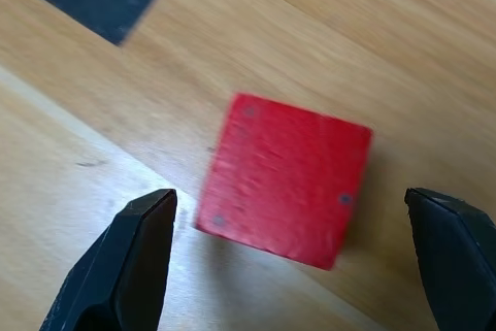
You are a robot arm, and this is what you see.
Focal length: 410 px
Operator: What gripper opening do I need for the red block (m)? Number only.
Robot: 0.040
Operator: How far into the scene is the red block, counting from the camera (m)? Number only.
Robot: 0.109
